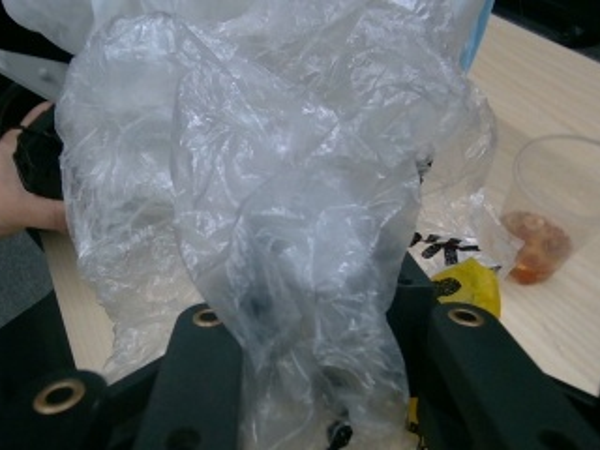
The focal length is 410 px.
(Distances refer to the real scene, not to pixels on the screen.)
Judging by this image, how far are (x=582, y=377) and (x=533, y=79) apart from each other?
32.4 centimetres

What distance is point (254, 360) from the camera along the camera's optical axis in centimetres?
7.2

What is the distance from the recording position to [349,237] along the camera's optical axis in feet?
0.274

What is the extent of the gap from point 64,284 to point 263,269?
320 mm

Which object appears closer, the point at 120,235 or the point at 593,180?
the point at 120,235

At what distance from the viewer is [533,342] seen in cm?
28.3

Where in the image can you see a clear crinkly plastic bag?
[255,216]

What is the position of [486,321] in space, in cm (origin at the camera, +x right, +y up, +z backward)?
(3.3, -1.7, -7.5)

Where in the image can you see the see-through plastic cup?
[570, 205]

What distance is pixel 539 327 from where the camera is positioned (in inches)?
11.39

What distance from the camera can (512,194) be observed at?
0.270 m

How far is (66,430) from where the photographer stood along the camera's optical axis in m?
0.050

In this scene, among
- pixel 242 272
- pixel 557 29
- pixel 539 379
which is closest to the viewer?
pixel 539 379

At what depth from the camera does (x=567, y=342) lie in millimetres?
282

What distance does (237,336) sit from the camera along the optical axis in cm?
7.2

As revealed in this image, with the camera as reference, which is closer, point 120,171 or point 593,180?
point 120,171

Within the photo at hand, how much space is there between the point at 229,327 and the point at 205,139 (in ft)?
0.155

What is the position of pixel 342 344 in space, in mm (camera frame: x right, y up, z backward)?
(8, -22, -75)

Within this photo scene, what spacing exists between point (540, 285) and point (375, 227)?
278 mm
